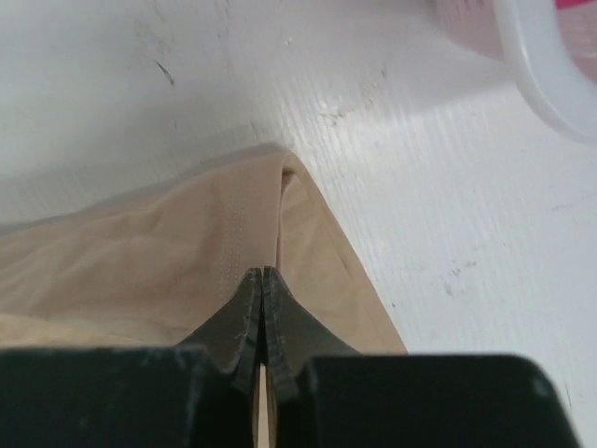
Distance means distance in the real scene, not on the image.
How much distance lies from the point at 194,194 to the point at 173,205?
0.039 feet

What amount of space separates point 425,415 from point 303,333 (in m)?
0.056

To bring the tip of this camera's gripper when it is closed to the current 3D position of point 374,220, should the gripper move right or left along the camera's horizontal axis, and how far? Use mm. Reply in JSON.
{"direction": "right", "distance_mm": 55}

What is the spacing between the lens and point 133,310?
0.203 meters

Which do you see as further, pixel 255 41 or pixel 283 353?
pixel 255 41

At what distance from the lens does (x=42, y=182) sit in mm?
192

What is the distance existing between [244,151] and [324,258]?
0.231 feet

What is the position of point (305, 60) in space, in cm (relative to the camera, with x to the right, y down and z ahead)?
(0.3, -8.0, 19.7)

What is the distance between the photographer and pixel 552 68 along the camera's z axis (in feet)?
0.335

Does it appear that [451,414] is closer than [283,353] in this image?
Yes

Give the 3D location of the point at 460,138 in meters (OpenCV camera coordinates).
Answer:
(0.084, -0.045, 0.218)

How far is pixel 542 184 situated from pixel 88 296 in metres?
0.252

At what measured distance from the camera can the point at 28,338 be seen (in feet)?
0.669

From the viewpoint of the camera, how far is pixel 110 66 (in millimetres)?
184

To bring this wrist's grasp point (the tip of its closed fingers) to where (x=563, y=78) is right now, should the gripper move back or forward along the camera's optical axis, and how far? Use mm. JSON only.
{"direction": "back", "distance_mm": 45}

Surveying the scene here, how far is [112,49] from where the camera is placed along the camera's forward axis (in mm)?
183

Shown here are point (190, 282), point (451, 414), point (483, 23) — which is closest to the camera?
point (451, 414)

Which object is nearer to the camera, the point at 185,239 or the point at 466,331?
the point at 185,239

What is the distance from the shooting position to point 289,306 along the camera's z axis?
10.3 centimetres

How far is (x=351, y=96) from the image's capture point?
204 mm

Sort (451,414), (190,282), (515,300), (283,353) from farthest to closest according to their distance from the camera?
(515,300) > (190,282) > (283,353) > (451,414)

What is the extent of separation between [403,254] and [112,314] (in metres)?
0.161

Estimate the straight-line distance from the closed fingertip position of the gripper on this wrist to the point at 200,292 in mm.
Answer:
66

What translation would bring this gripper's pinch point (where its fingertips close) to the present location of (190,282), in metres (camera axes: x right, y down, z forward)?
(-0.041, 0.012, 0.052)

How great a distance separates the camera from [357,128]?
0.209 m

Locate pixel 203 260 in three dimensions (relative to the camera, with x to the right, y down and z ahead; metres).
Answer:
(-0.048, 0.018, 0.200)

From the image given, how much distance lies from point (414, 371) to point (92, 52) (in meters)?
0.205
